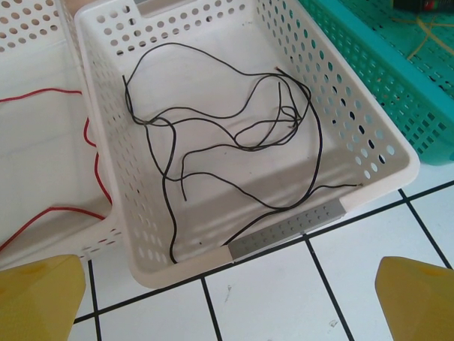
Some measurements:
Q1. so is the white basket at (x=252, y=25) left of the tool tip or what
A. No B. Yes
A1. A.

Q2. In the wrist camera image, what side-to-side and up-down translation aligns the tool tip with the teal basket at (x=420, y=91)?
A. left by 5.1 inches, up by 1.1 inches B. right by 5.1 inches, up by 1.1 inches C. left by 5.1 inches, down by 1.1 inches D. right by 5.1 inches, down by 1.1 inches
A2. B.

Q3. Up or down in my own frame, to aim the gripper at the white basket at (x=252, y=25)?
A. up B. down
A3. A.

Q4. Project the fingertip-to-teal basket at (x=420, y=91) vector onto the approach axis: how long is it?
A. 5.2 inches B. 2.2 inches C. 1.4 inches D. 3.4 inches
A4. A.

